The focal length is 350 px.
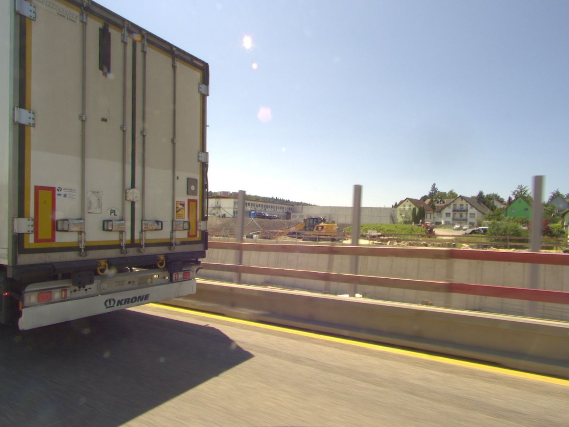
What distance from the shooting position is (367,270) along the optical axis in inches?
1300

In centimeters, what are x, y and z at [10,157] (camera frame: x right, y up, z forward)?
(-268, 53, 343)

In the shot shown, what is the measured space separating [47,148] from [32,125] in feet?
0.71

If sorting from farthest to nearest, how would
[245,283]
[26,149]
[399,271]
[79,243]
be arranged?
[245,283] → [399,271] → [79,243] → [26,149]

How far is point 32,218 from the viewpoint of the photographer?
3.15 meters

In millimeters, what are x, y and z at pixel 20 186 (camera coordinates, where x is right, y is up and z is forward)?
(-2492, 245, 3307)

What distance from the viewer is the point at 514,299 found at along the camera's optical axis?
26.5m

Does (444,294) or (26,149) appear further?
(444,294)

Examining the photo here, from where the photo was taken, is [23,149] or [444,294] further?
[444,294]

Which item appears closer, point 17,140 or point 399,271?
point 17,140

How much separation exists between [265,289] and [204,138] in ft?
109

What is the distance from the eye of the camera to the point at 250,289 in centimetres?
3796

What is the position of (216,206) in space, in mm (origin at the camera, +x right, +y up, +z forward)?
(-1029, 91, 5270)

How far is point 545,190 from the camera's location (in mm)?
9001

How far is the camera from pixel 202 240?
4942mm

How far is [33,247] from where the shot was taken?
10.4 feet

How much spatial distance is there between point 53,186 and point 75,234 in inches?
18.8

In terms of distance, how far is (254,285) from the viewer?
39108 millimetres

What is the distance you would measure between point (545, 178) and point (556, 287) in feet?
71.9

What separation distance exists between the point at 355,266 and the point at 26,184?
9857mm

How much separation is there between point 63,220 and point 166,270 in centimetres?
182

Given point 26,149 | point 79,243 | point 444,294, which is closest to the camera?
point 26,149

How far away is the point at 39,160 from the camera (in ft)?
10.4
